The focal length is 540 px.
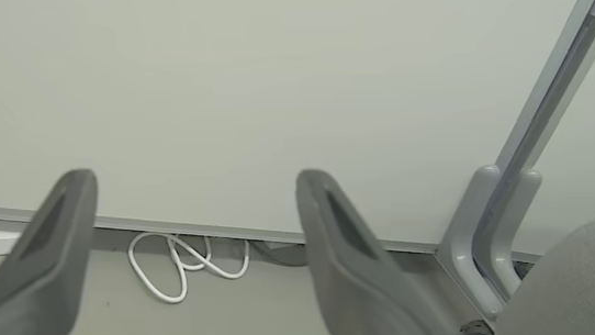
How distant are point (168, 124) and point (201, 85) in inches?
2.88

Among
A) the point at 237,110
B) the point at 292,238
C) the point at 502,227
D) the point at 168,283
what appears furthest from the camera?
the point at 502,227

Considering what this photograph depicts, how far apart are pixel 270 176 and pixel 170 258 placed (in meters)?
0.219

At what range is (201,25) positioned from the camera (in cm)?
65.8

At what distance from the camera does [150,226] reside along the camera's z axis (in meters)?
0.800

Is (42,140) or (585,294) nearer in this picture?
(585,294)

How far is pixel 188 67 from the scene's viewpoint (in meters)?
0.683

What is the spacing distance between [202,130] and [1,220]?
32.9 cm

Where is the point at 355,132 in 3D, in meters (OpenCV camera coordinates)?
(0.083, -0.052, 0.801)

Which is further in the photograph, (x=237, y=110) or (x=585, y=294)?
(x=237, y=110)

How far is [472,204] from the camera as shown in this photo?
928 mm

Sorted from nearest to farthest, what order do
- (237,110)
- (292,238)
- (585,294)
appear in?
1. (585,294)
2. (237,110)
3. (292,238)

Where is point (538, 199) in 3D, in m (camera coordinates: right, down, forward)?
(0.400, 0.052, 0.964)

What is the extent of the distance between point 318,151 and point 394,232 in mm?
223

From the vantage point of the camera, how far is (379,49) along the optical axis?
2.421ft

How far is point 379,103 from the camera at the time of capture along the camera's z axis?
784 mm

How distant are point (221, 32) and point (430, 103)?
32.7cm

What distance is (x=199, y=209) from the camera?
80.7cm

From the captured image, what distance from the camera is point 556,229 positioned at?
1010 mm

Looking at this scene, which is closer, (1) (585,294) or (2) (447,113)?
(1) (585,294)

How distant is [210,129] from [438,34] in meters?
0.334

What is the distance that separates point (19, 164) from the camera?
2.281 feet

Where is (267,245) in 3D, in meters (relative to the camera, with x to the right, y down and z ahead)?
(-0.052, 0.135, 0.940)
